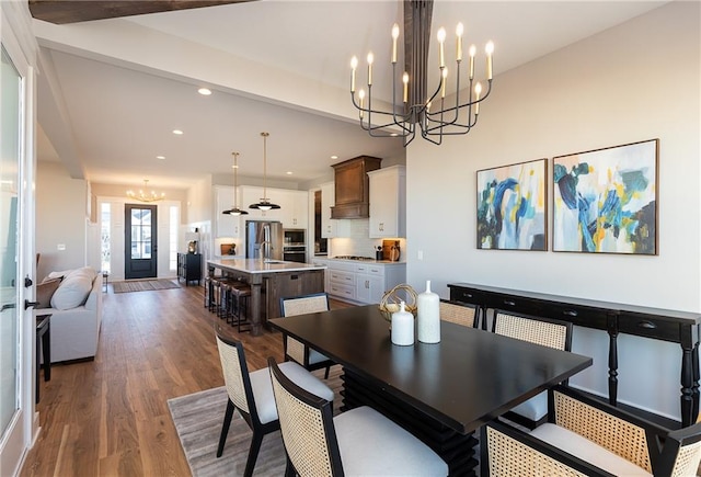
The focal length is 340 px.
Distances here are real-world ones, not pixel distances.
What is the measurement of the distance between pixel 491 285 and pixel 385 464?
253 centimetres

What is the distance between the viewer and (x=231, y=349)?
1.69 meters

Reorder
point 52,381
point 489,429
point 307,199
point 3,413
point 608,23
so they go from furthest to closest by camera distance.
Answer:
1. point 307,199
2. point 52,381
3. point 608,23
4. point 3,413
5. point 489,429

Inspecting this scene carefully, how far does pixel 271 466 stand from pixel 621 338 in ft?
8.90

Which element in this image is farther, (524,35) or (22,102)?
(524,35)

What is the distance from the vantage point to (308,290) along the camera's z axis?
515cm

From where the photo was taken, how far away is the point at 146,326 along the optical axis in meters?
4.99

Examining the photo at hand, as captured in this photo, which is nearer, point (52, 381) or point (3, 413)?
point (3, 413)

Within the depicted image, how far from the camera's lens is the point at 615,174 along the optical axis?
2.57m

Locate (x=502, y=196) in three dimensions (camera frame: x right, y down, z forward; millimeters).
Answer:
(1473, -404, 3293)

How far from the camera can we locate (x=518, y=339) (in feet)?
6.62

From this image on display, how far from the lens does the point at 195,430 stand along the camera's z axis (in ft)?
7.55

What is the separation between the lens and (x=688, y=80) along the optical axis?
2.27 meters

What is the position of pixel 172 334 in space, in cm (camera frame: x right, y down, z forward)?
(-239, 129, 455)

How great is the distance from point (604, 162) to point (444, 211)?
5.11 feet

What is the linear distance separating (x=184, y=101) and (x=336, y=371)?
3.41 m

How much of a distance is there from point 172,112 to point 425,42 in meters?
3.32

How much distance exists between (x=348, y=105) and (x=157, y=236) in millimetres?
9037

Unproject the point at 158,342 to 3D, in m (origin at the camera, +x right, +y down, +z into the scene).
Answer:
(-2.39, 1.29, 4.22)

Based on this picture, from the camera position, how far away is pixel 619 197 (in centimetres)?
255

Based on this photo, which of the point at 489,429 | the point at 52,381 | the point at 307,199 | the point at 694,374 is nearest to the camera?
the point at 489,429

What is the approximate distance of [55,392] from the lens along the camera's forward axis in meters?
2.87
